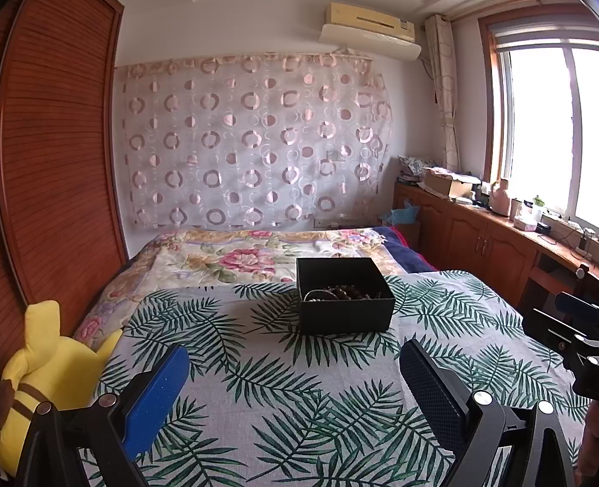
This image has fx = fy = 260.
1. how far pixel column 175, row 389 from pixel column 184, row 179
1: 4.20m 2: 2.15m
2: 2.15m
2. how far pixel column 421, row 225 from the palm-leaf cloth at column 295, row 410
1: 0.61m 2: 1.99m 3: 1.11m
2: 1.99m
3. how far pixel column 453, row 245 from pixel column 183, row 225
1: 3.63m 2: 2.11m 3: 1.22m
2: 2.11m
4. how far pixel column 169, row 119 from pixel column 416, row 94
1: 2.17m 2: 3.92m 3: 7.07m 4: 1.20m
1: 2.17m
5. How much further from the lens than pixel column 169, row 119 is pixel column 183, row 225?
1: 0.21m 2: 0.33m
2: 0.33m
6. Quick one: depth of the palm-leaf cloth at column 295, row 410?
1: 0.23m 2: 0.10m
1: 0.23m
7. Pixel column 175, row 389 or pixel column 416, row 94: which one is nearer the camera?
1: pixel column 175, row 389 2: pixel column 416, row 94
1: pixel column 175, row 389
8. How far back from the lens is pixel column 184, row 179?
1: 1.95m 2: 3.75m
1: 1.95m
